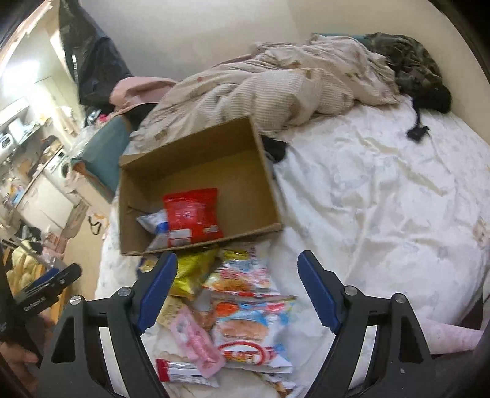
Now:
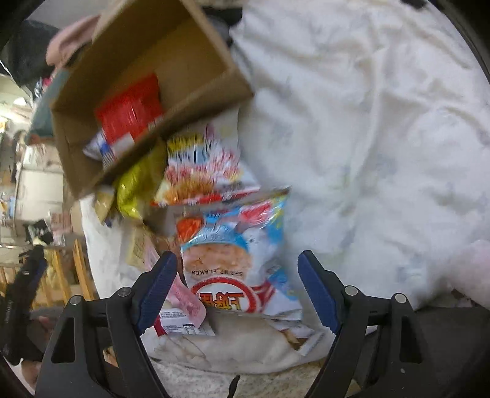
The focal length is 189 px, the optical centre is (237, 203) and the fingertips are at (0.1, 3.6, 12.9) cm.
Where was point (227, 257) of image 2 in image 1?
[252, 329]
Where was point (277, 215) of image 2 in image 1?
[288, 309]
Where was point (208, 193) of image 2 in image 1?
[246, 291]
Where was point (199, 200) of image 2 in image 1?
[238, 294]
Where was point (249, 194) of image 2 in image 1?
[273, 296]
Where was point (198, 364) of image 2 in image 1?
out of view
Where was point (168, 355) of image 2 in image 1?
out of view
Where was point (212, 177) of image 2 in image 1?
[251, 282]
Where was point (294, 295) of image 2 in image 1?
[288, 359]
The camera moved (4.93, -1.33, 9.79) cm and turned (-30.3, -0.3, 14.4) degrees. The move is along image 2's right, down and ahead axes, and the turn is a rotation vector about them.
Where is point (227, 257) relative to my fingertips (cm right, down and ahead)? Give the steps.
Same point in image 1: (252, 329)
Lens distortion: too large to triangulate
Depth: about 14.0 cm
Right of the camera = (x - centre x) * depth / focal length = (227 - 237) * 14.0 / 189 = -0.7 cm
Down from the camera = (y - centre y) * depth / focal length = (257 - 203) * 14.0 / 189 = 4.0 cm
Offset = (right, down, depth) - fingertips = (-0.7, 4.0, 14.0) - (0.1, 3.6, 12.9) = (-0.8, 0.4, 1.1) cm
Between the fingers? maybe
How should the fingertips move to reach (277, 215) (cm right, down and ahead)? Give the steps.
Same point in image 1: (288, 309)
Lens distortion: too large to triangulate
Depth: about 14.6 cm
Right of the camera = (x - centre x) * depth / focal length = (277 - 237) * 14.6 / 189 = 3.1 cm
Down from the camera = (y - centre y) * depth / focal length = (215 - 203) * 14.6 / 189 = 0.9 cm
Offset = (right, down, depth) - fingertips = (3.1, 0.9, 14.6) - (0.1, 3.6, 12.9) = (3.0, -2.7, 1.7) cm
Between the fingers? no
